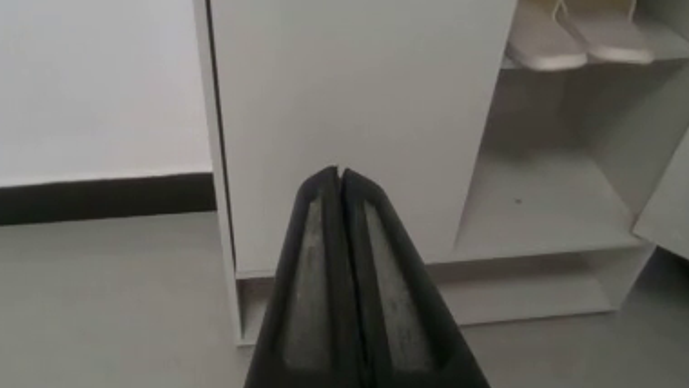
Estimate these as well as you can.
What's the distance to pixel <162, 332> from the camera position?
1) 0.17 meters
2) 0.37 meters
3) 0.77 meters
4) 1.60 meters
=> 3) 0.77 meters
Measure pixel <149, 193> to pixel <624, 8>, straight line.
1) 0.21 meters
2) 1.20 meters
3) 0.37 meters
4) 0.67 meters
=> 4) 0.67 meters
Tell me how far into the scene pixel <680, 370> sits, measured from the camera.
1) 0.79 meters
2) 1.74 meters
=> 1) 0.79 meters
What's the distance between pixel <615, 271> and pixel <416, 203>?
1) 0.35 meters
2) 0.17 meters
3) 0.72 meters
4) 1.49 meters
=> 1) 0.35 meters
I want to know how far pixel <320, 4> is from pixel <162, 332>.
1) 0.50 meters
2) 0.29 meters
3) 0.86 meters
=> 1) 0.50 meters
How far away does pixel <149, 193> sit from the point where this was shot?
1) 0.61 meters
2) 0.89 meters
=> 2) 0.89 meters
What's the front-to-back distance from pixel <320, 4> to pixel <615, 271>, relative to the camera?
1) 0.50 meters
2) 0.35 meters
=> 2) 0.35 meters
